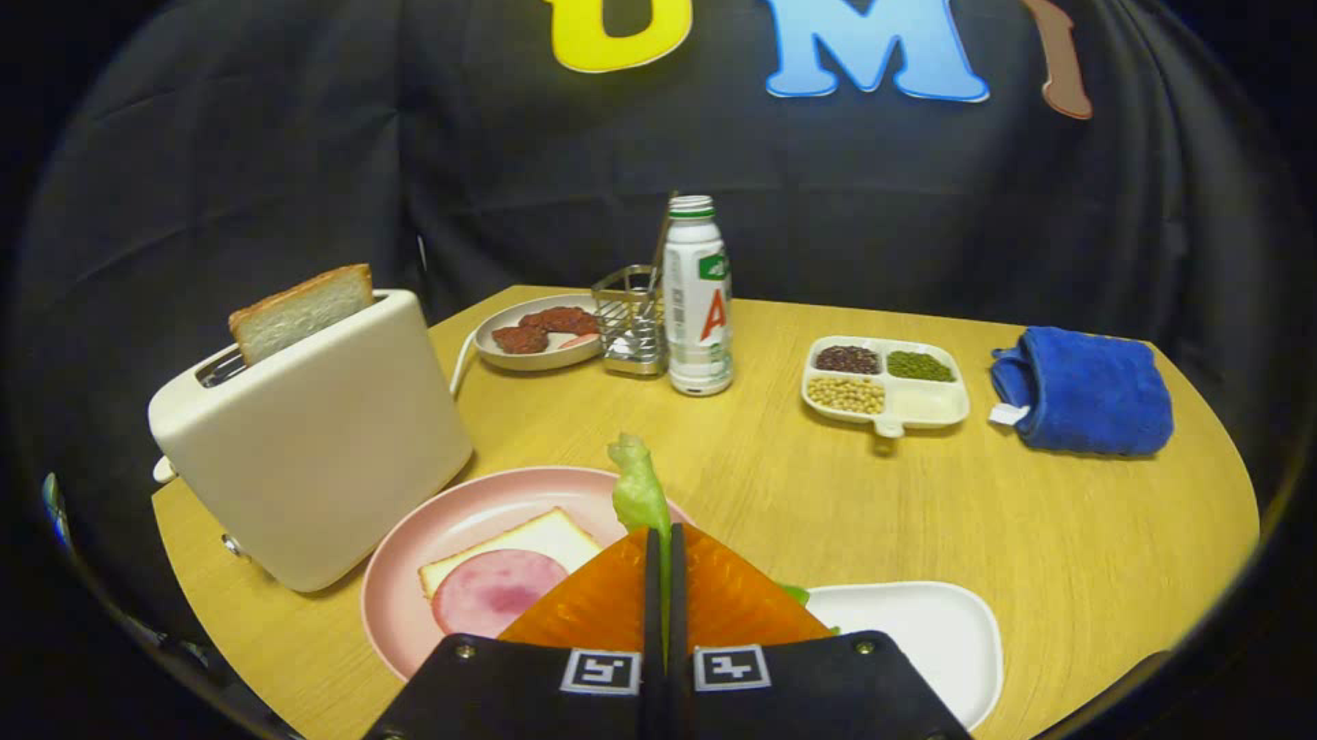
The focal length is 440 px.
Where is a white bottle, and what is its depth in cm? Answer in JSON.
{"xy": [698, 302], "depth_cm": 38.1}
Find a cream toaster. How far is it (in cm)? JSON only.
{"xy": [315, 439], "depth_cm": 19.2}
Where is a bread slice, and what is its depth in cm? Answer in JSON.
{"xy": [301, 309], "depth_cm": 20.1}
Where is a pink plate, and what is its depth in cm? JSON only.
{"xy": [438, 528], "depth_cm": 24.7}
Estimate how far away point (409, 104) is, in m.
0.720
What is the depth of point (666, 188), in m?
0.677
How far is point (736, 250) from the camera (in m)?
0.681
